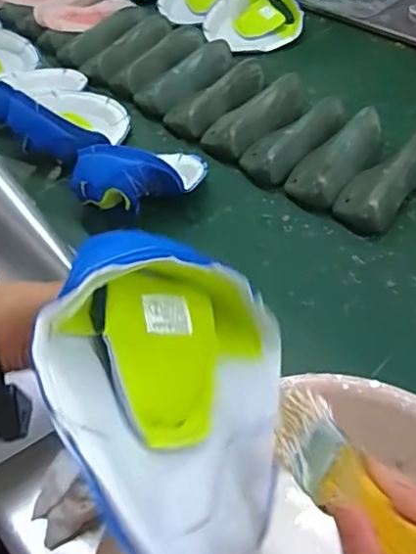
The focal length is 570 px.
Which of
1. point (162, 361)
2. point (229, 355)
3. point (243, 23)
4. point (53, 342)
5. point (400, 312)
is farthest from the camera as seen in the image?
point (243, 23)

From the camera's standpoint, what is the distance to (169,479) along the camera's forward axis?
1.047ft

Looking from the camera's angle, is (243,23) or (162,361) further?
(243,23)

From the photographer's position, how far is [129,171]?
77.3cm

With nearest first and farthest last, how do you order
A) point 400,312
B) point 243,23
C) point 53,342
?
point 53,342, point 400,312, point 243,23

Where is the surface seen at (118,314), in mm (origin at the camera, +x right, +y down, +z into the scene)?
(-48, 19, 329)

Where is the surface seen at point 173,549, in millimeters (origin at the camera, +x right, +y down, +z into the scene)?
(-15, 132, 297)

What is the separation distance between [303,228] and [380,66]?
0.492 meters

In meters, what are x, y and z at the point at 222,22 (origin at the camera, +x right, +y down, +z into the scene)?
(0.033, -0.560, 1.187)

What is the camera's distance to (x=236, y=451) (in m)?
0.360

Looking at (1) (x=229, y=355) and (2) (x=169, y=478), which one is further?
(1) (x=229, y=355)

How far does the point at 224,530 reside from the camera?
0.322m

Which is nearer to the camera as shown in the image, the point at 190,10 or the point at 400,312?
the point at 400,312

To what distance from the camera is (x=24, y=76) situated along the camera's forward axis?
1094mm

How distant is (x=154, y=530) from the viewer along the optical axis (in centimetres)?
29.5

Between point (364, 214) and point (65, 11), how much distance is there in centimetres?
84.3

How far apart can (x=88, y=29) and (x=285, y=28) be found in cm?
41.7

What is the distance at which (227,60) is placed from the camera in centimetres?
104.5

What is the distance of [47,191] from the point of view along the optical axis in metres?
0.894

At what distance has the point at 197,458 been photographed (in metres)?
0.337

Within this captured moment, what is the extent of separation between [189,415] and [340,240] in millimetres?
498

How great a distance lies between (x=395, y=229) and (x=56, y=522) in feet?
1.799

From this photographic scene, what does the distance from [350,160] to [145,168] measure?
31.0 cm
